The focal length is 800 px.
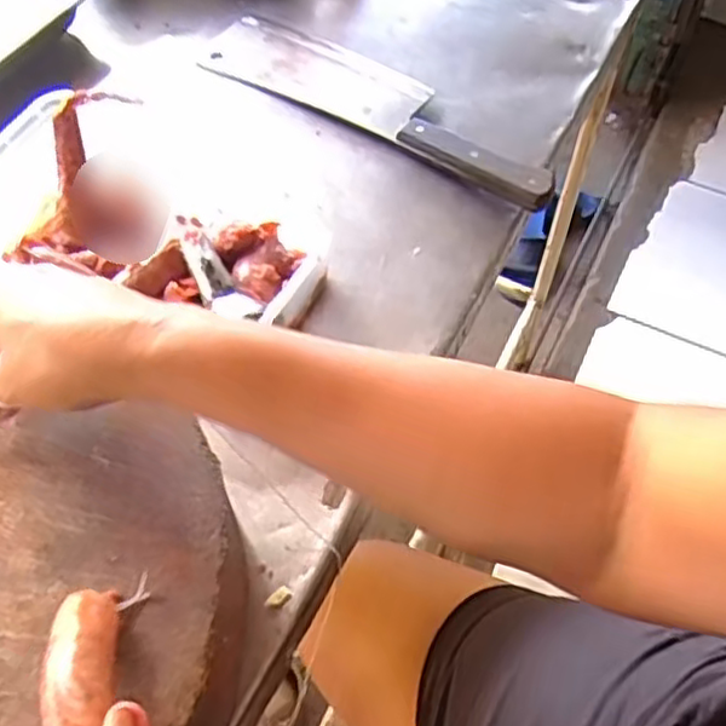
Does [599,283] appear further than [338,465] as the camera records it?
Yes

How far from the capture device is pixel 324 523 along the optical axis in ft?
1.657

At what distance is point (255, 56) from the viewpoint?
0.734 metres

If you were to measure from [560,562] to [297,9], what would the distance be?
0.693 metres

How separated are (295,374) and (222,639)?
194 millimetres

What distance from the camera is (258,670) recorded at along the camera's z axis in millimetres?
457

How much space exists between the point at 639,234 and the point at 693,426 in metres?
1.236

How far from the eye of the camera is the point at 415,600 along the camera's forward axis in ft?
1.942

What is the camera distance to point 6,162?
58.0 cm

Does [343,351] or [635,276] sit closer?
[343,351]

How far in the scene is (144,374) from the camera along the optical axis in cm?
34.3

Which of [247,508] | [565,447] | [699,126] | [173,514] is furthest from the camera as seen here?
[699,126]

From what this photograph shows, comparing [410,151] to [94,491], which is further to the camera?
[410,151]

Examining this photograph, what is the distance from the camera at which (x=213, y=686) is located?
44.5 centimetres

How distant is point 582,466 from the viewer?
0.342 m

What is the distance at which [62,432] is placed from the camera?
0.431 m

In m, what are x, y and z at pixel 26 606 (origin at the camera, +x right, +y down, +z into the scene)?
(-0.157, 0.114, 0.384)

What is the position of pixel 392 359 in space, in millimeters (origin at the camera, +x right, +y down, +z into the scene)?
(13, -1, 349)

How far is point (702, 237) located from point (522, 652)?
3.922 ft

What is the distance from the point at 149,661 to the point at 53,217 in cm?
35.9

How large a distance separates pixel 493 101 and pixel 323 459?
1.540 ft

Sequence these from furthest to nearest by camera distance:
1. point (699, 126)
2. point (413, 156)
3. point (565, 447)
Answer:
point (699, 126) → point (413, 156) → point (565, 447)

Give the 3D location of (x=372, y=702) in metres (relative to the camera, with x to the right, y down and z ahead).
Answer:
(0.007, 0.252, 0.610)
